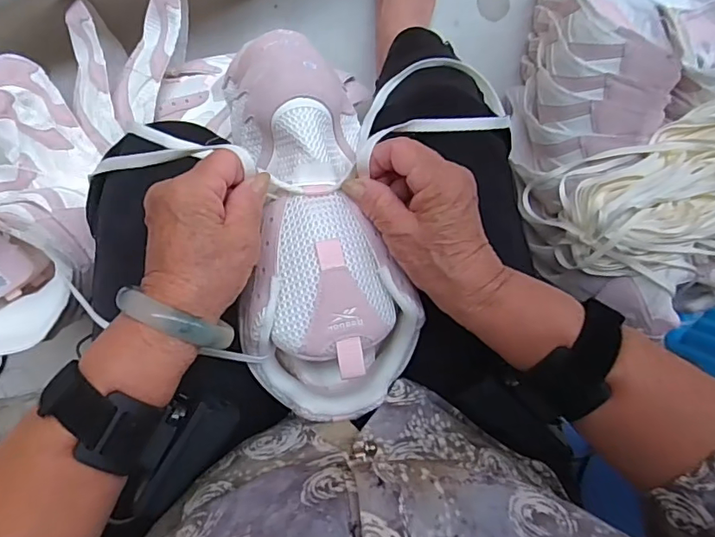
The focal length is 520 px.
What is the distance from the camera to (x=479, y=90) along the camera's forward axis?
47.0 centimetres

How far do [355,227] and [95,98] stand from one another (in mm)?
422

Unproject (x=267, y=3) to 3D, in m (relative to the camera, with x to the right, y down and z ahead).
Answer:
(-0.130, -0.383, 0.711)

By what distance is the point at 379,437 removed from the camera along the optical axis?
0.326 m

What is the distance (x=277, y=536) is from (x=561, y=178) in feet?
1.772

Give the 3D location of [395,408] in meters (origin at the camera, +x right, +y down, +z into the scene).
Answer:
(0.023, 0.089, 0.343)

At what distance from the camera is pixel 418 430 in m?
0.336

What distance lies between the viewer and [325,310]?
312 mm

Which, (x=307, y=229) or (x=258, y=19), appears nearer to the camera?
(x=307, y=229)

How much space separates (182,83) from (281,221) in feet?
1.178

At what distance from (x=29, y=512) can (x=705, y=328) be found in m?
0.863

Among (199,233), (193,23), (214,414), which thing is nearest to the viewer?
(199,233)

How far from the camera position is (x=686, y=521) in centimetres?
28.6

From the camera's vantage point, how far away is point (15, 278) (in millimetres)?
517

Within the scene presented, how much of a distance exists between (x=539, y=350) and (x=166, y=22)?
0.539 metres

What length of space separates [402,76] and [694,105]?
1.405 ft

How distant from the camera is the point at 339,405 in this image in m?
0.343

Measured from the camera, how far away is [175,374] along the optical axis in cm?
26.3

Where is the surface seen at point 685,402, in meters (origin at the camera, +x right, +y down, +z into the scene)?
(0.165, 0.067, 0.281)

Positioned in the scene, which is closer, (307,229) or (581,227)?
(307,229)

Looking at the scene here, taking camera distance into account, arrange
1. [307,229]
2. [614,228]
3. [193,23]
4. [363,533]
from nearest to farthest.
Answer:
[363,533] < [307,229] < [614,228] < [193,23]

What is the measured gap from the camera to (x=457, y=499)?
0.249 m

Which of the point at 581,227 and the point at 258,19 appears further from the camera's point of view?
the point at 258,19
